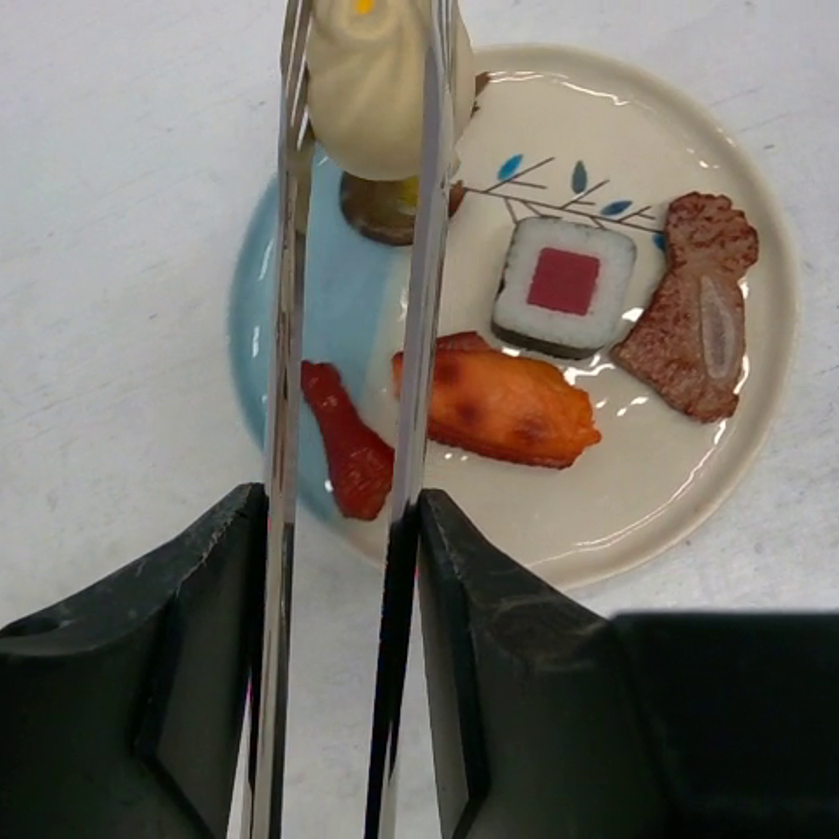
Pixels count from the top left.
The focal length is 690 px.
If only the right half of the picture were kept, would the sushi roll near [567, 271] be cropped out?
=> No.
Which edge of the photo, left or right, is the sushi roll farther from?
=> Left.
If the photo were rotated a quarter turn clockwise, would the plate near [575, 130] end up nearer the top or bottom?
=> Bottom.
